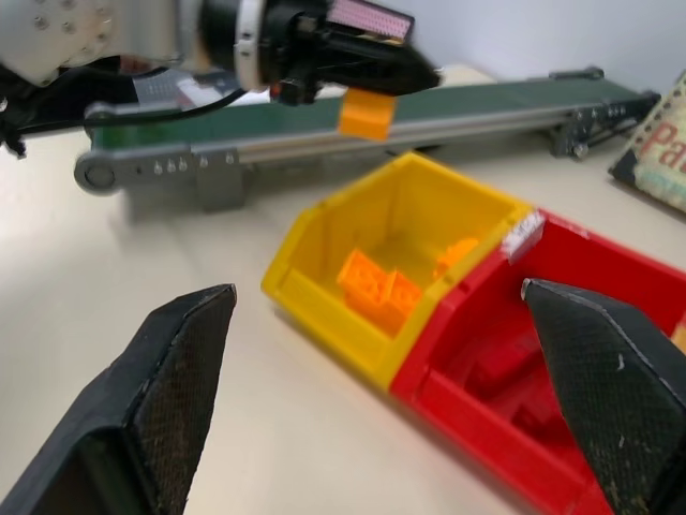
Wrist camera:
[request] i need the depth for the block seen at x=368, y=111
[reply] Somewhere near 23.6 centimeters.
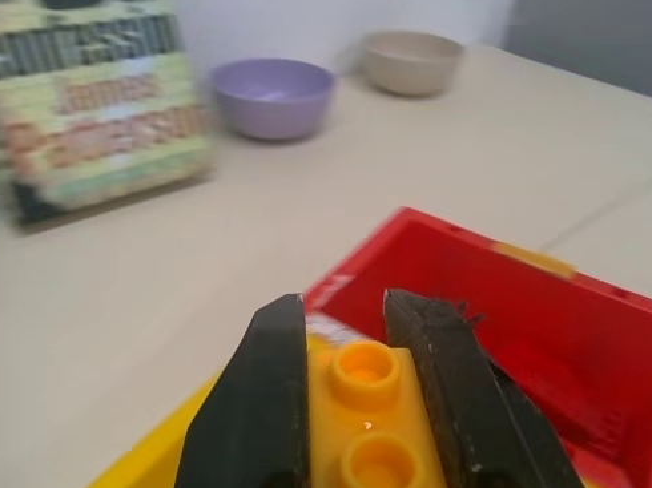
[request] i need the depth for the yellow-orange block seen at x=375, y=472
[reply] Somewhere near 6.2 centimeters.
